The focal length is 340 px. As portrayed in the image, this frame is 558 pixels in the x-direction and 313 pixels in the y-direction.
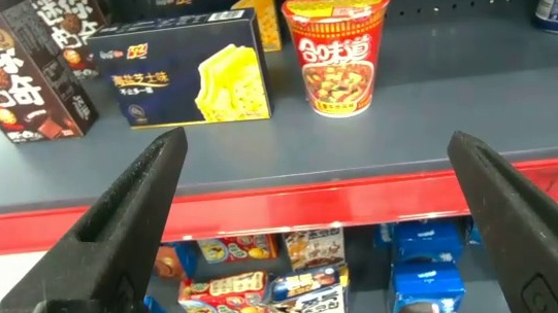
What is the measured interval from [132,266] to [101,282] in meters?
0.014

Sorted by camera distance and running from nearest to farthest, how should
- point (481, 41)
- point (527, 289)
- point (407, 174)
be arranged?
1. point (527, 289)
2. point (407, 174)
3. point (481, 41)

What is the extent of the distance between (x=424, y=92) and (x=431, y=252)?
260mm

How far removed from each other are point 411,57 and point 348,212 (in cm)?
23.4

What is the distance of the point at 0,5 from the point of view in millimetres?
292

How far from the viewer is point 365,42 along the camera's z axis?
0.913 ft

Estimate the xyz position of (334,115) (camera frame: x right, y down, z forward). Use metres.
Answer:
(0.055, -0.040, 0.335)

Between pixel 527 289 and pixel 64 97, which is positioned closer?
pixel 527 289

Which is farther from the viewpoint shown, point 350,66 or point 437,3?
point 437,3

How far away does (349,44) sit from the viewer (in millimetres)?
275

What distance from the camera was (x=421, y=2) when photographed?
18.23 inches

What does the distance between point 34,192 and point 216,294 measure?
33.0 centimetres

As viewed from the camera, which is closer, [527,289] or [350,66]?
[527,289]

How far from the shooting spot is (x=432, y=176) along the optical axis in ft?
0.870

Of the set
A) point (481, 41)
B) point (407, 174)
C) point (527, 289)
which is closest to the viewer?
point (527, 289)

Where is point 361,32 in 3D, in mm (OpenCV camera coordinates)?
(65, -98, 269)

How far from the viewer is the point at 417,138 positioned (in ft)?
0.975

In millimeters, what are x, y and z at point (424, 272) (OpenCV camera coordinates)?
(205, 164, 473)

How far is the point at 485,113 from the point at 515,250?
0.884ft

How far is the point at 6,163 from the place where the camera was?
356mm

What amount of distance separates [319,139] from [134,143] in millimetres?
186

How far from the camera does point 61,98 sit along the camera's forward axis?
0.346 meters

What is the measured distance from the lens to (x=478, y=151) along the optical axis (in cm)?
10.5
